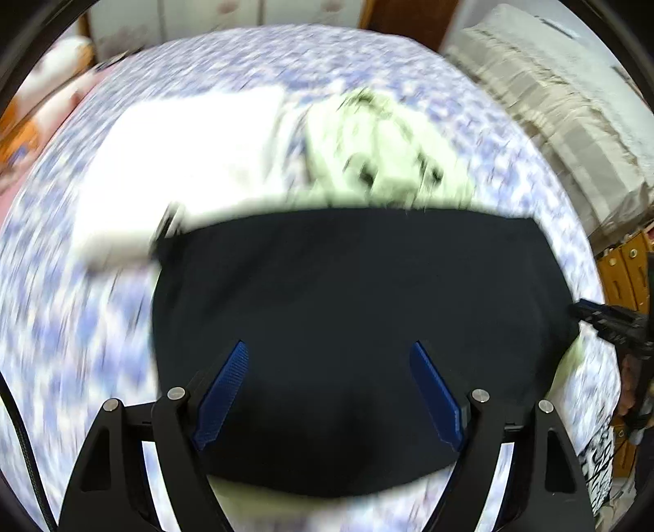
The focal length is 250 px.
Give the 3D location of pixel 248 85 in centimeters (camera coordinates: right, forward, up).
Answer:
(-16.1, 39.3, 40.0)

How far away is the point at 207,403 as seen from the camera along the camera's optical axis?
7.2 cm

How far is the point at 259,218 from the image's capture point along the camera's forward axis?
228 mm

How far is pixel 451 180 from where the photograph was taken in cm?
30.5

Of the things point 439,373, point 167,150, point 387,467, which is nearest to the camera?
point 439,373

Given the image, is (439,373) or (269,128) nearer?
(439,373)

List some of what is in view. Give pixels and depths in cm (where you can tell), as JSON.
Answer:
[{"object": "dark navy garment", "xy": [360, 311], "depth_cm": 22.9}, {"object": "blue-and-white floral sheet", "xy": [61, 327]}]

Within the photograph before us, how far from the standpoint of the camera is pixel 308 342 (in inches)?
8.35

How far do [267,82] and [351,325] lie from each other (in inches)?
19.90

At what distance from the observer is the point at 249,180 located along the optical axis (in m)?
0.222

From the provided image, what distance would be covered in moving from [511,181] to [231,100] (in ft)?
1.750

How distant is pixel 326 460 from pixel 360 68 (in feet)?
2.610

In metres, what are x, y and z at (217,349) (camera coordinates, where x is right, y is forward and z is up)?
(-0.093, 0.197, -0.061)

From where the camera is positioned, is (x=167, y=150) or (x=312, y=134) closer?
(x=167, y=150)

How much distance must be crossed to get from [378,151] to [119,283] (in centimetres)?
37.2

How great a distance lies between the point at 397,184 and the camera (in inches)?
11.73

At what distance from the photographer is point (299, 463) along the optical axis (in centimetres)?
17.4

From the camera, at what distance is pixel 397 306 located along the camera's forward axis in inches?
9.37
